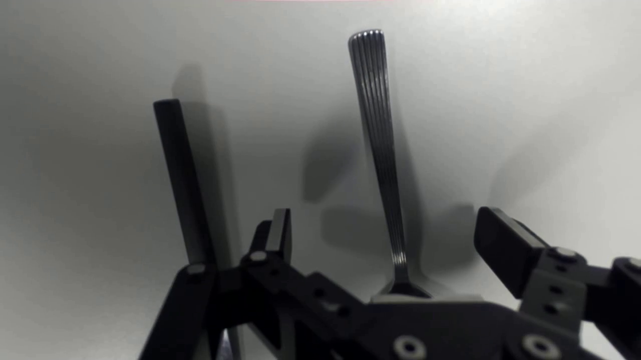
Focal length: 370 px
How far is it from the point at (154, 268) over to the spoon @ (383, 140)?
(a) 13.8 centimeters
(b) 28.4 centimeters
a
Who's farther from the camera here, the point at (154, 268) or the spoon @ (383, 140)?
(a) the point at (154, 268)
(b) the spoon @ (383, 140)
a
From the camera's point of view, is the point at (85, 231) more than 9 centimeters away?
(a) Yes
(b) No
a
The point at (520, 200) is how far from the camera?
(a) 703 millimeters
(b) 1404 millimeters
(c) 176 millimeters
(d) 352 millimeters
c
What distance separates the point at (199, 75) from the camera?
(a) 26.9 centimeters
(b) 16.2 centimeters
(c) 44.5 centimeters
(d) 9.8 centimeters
b
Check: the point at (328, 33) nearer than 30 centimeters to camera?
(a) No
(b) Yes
b
